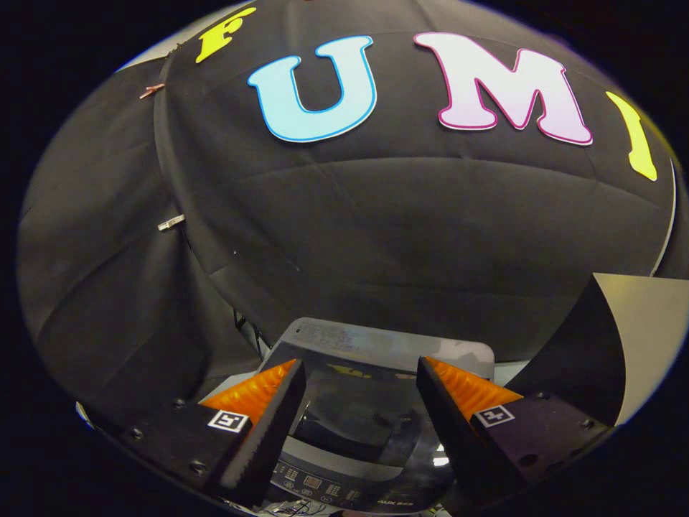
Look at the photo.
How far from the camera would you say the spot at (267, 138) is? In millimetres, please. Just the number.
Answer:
514
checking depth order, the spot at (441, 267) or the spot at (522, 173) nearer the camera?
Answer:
spot at (522, 173)
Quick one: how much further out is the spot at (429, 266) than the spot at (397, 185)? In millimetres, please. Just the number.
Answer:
89
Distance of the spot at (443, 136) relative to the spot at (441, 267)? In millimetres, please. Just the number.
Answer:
360
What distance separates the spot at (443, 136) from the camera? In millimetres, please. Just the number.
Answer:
379
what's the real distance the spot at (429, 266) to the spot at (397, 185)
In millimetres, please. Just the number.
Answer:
248
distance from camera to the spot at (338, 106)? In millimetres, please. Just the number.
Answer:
411
